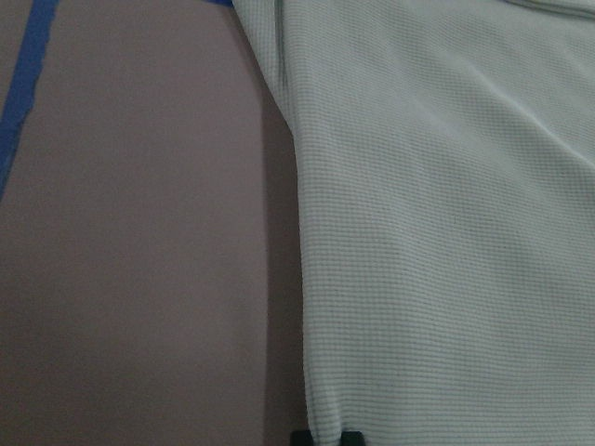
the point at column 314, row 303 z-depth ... 0.160 metres
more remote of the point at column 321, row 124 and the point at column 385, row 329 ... The point at column 321, row 124
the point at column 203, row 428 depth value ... 0.155 metres
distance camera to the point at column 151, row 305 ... 0.162 metres
